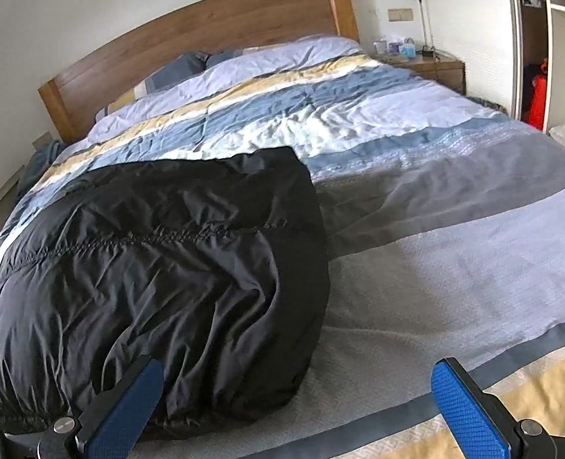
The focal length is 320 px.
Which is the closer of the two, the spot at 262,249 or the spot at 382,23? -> spot at 262,249
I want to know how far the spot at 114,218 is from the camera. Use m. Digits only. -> 0.286
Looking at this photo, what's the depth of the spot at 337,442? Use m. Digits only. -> 0.202
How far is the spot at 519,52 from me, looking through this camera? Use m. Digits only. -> 0.953
